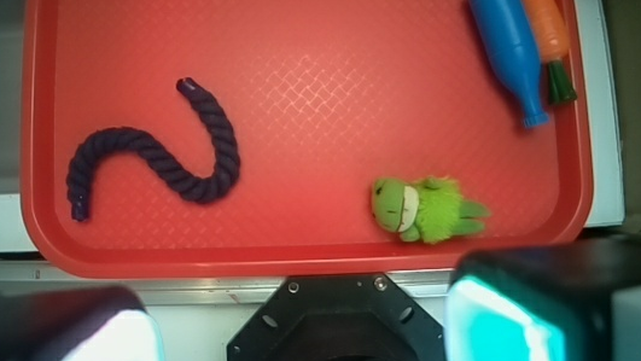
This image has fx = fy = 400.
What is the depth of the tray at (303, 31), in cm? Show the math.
Physical size ~ 40.3 cm
Edge pixels: (23, 78), (582, 70)
Size in the image = sqrt((582 - 23)**2 + (78 - 70)**2) = 559 px
Distance from the camera = focal length * physical size / size in the image = 400 * 40.3 / 559 = 28.8 cm
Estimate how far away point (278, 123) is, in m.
0.29
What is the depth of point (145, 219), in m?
0.28
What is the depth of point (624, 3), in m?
0.28
